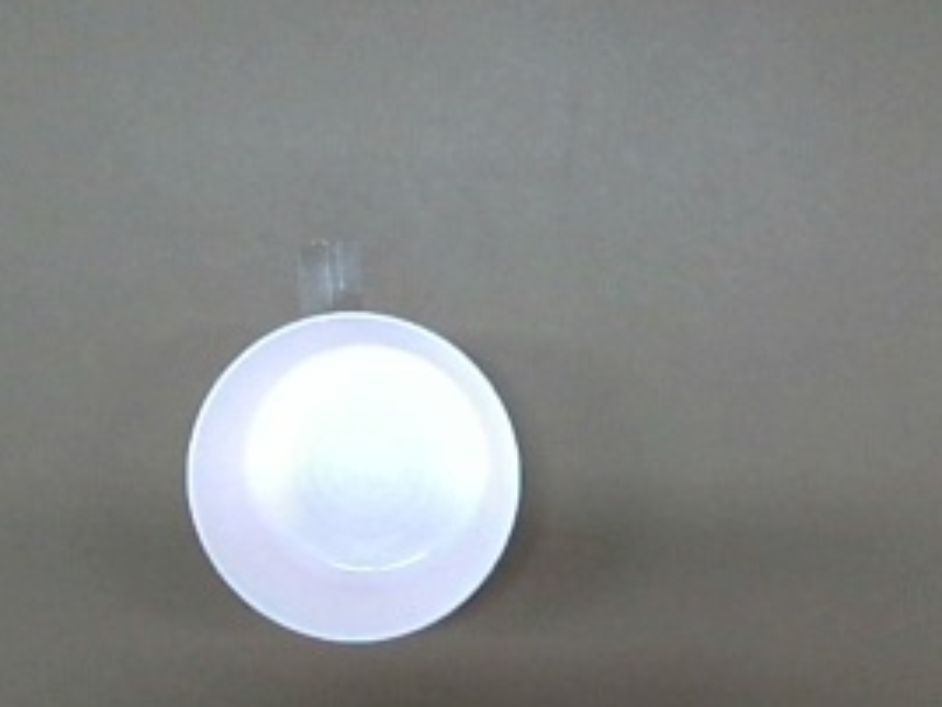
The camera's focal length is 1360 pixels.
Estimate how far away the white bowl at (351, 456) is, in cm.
50.8
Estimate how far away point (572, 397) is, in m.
0.533
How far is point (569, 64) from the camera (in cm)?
52.4
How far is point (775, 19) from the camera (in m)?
0.526
